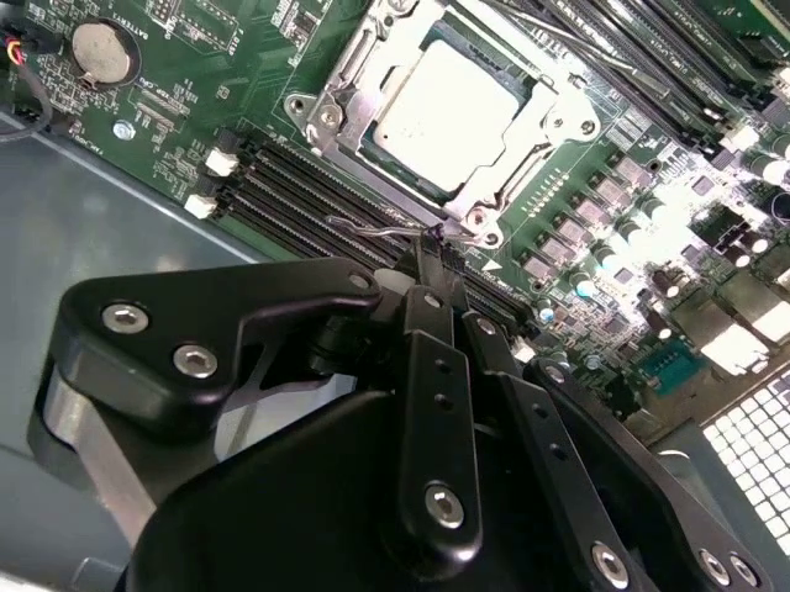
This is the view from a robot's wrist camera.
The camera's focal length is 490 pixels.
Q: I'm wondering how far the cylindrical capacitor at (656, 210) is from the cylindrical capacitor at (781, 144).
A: 4.9 cm
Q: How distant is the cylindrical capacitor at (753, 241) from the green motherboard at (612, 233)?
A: 5.3 cm
